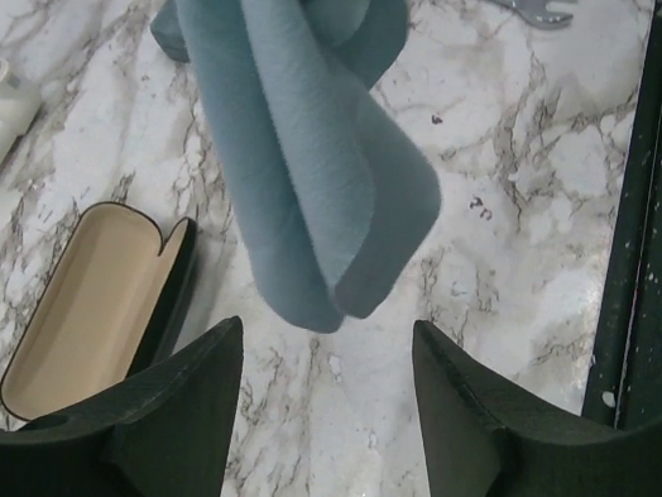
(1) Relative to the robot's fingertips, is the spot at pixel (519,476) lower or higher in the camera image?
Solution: Lower.
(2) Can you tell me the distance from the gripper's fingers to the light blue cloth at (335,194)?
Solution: 6.5 cm.
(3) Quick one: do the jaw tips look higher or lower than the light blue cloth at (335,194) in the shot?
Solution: Lower.
